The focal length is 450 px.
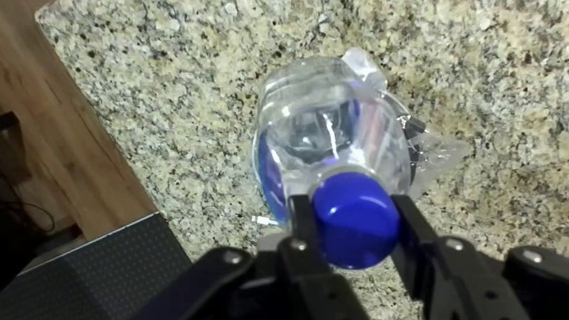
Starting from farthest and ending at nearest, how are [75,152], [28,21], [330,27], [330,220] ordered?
[75,152] → [28,21] → [330,27] → [330,220]

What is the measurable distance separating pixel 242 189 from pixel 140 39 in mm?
176

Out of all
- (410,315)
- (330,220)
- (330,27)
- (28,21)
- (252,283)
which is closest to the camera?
(252,283)

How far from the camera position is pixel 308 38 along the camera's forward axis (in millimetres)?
421

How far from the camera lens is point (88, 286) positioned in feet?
4.849

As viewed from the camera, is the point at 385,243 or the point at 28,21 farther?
the point at 28,21

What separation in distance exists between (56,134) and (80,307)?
61.0 centimetres

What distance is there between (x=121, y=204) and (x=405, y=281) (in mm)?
1355

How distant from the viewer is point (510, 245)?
48.7 centimetres

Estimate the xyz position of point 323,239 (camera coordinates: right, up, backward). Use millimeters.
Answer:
(14, -28, -156)

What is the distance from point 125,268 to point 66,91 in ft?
1.913

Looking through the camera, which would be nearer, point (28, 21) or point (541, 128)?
point (541, 128)

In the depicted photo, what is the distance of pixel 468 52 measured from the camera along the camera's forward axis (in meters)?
0.421

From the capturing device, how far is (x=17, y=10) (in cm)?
122.1

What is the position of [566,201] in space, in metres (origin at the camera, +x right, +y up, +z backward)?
(0.286, -0.043, -0.470)

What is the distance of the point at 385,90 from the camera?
428 mm

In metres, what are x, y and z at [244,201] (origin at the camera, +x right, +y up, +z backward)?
(-0.042, -0.044, -0.478)

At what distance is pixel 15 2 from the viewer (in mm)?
1216

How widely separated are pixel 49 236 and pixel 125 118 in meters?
1.168

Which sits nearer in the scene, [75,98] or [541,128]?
[541,128]

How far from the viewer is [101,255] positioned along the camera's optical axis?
1.435m

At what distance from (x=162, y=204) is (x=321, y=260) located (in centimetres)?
39.1

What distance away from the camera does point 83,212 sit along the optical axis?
139.7cm
